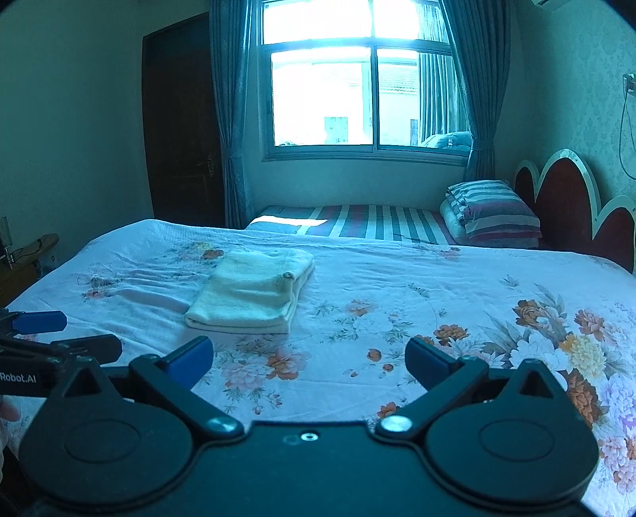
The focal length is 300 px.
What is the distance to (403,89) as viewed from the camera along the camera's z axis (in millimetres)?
1958

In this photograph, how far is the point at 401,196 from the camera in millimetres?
2242

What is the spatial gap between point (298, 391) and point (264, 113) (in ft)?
7.706

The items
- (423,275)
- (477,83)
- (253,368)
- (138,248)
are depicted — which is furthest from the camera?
(477,83)

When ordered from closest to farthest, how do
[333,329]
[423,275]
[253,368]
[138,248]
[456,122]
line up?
[253,368] → [333,329] → [423,275] → [138,248] → [456,122]

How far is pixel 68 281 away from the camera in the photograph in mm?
607

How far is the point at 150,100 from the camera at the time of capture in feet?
7.200

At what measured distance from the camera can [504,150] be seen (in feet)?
5.962

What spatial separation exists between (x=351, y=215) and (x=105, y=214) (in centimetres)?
215.1

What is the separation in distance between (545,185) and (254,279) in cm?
195.1

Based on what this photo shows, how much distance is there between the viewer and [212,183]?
244.7cm

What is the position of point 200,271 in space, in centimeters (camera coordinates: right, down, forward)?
(-27.4, 0.2, 70.0)

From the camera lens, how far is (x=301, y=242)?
0.833 m

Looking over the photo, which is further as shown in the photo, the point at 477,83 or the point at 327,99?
the point at 327,99

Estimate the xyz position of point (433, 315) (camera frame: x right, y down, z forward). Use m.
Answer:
(0.221, 0.081, 0.502)

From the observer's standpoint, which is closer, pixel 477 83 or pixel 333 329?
pixel 333 329

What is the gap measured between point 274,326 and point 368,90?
2.213 metres

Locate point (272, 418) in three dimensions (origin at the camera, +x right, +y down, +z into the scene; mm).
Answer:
(-46, 178, 323)

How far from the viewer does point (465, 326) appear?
0.465 m

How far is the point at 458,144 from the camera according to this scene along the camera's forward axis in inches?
84.21

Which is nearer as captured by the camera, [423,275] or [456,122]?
[423,275]

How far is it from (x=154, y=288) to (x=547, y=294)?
3.021 ft

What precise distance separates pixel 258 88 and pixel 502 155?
2028 millimetres
